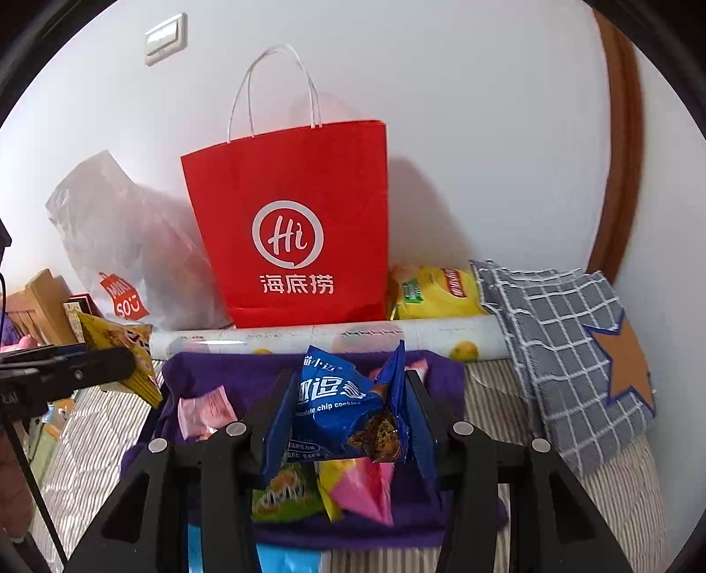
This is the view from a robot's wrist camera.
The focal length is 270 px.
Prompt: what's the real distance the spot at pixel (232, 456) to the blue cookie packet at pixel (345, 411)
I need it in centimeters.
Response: Roughly 4.6 cm.

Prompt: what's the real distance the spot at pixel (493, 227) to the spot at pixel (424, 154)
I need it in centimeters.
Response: Roughly 16.7 cm.

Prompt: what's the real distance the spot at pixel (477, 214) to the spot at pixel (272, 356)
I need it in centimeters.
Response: Roughly 37.0 cm.

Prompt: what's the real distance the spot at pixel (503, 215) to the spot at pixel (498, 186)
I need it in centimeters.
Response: Roughly 5.1 cm.

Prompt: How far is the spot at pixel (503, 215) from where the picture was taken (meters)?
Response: Roughly 0.396 m.

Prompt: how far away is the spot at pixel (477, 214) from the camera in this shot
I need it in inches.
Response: Close to 15.7 in.

